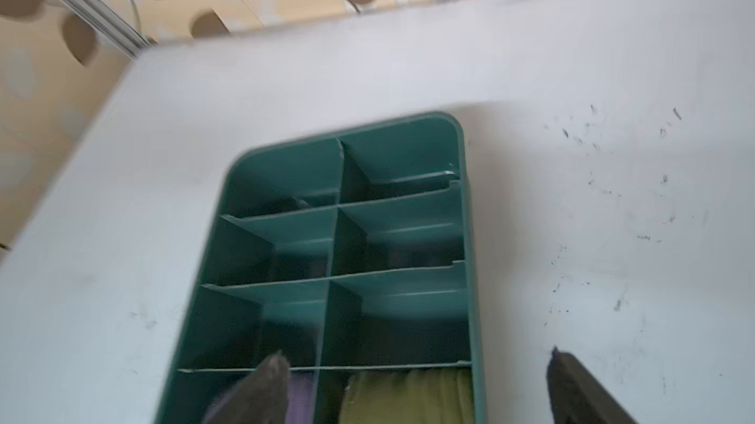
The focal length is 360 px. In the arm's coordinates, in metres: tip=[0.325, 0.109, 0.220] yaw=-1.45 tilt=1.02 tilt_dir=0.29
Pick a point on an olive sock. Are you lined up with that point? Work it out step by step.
Olive sock: at (405, 418)
Going straight down, the gripper lands at: (478, 386)
Error right in the image ~ -0.049 m
Error up in the image ~ -0.016 m
Image right, in the arm's axes = (cos(yaw), sin(yaw)) = (cos(-1.45), sin(-1.45)) = (0.121, -0.993)
Image up, in the arm's axes = (-sin(yaw), cos(yaw)) = (0.993, 0.121)
Move = error right * image right + error up * image up = -0.049 * (0.121, -0.993) + (-0.016) * (0.993, 0.121) = (-0.022, 0.047) m
New position = tip + move = (0.325, 0.109) + (-0.022, 0.047) = (0.303, 0.156) m
Length of the move = sqrt((-0.022)**2 + 0.047**2) = 0.052 m
Lined up (within 0.02 m)? 0.052 >= 0.02, so no
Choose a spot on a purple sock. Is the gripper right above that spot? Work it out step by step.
Purple sock: at (298, 413)
Going straight down, the gripper lands at: (478, 386)
Error right in the image ~ -0.019 m
Error up in the image ~ -0.007 m
Image right, in the arm's axes = (cos(yaw), sin(yaw)) = (cos(-1.45), sin(-1.45)) = (0.121, -0.993)
Image up, in the arm's axes = (-sin(yaw), cos(yaw)) = (0.993, 0.121)
Move = error right * image right + error up * image up = -0.019 * (0.121, -0.993) + (-0.007) * (0.993, 0.121) = (-0.009, 0.018) m
New position = tip + move = (0.325, 0.109) + (-0.009, 0.018) = (0.316, 0.127) m
Length of the move = sqrt((-0.009)**2 + 0.018**2) = 0.02012 m
Lined up (within 0.02 m)? 0.02012 >= 0.02, so no
